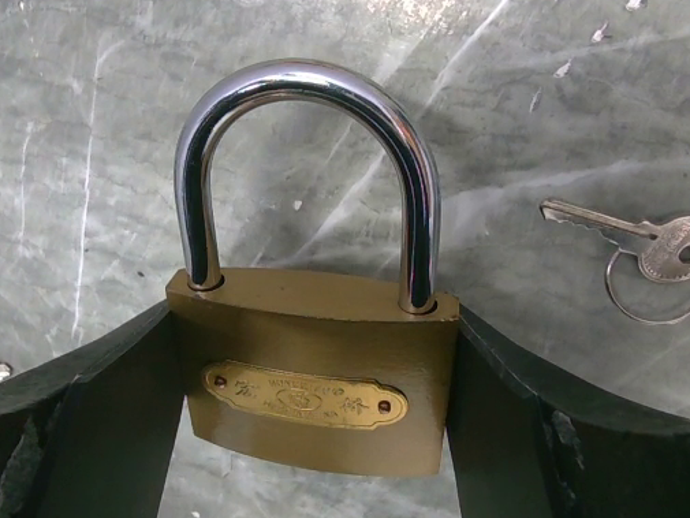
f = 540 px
Query: Which of the brass padlock seen at x=317, y=371 and the key seen at x=657, y=245 has the smaller distance to the fingertips?
Result: Looks like the brass padlock.
